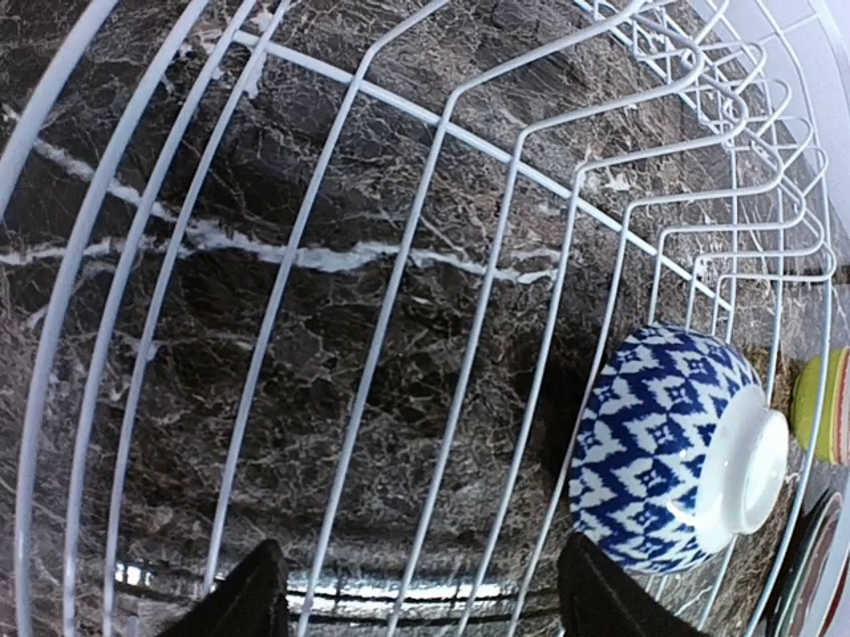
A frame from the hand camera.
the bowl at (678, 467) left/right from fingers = 8.7cm to the right.
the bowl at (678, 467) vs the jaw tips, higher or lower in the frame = Higher.
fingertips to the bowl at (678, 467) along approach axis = 3.7cm.
